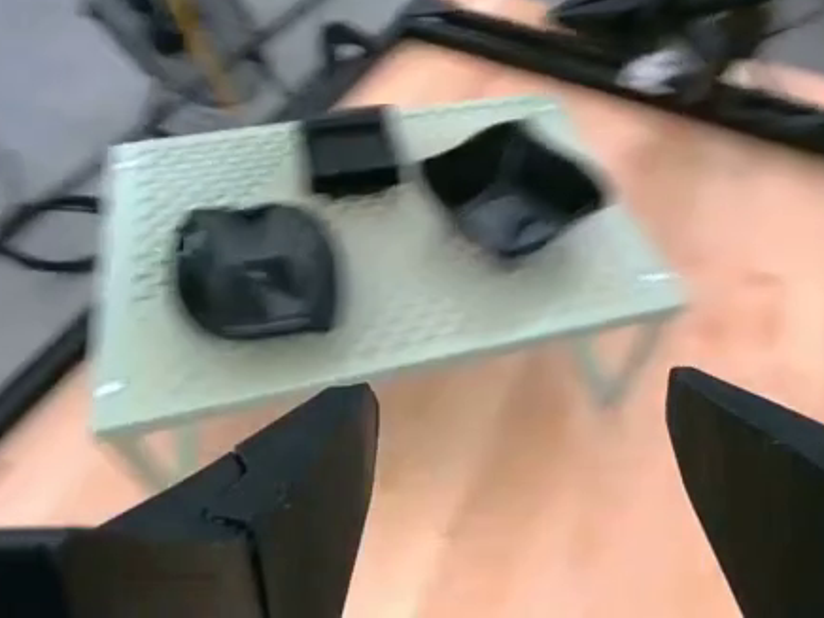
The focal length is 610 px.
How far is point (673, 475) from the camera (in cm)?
43.7
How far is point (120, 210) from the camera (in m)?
0.37
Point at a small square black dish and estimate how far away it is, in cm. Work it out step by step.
Location: (348, 142)
Edges: (308, 159), (392, 147)
Span in pixels = √((392 − 308)² + (159 − 147)²) = 85 px
Real span ≈ 5.2 cm
Distance = focal length × real span ÷ span in pixels = 610 × 5.2 ÷ 85 = 37.3 cm
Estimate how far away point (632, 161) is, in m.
0.66
